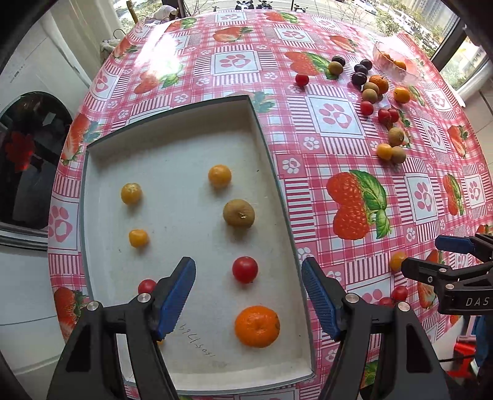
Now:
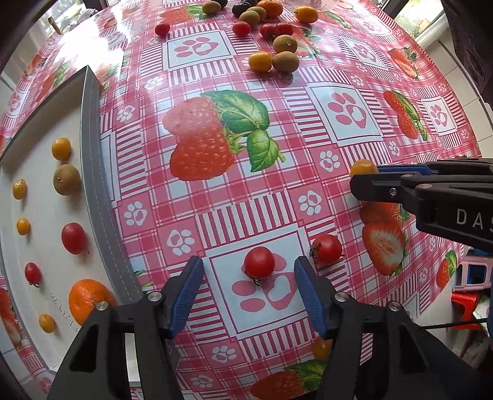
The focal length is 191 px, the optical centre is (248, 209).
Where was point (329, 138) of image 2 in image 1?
[412, 219]
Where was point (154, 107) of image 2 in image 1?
[317, 170]
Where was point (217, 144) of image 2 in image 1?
[361, 216]
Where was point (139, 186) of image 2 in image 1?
[309, 236]
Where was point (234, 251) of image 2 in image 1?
[360, 287]
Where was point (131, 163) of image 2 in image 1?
[302, 215]
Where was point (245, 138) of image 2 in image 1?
[375, 215]
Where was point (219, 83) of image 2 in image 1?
[359, 163]
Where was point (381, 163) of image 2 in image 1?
[434, 236]
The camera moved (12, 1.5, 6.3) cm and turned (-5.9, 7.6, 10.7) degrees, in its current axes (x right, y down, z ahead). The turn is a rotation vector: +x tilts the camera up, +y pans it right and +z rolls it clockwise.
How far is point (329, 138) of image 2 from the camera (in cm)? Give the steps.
Same point in image 1: (412, 219)
Lens distortion: too large to triangulate
Depth by eye ~ 14.6 cm
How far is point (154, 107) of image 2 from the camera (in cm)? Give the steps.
Same point in image 1: (317, 170)
Lens distortion: too large to triangulate
Depth by eye ~ 13.3 cm
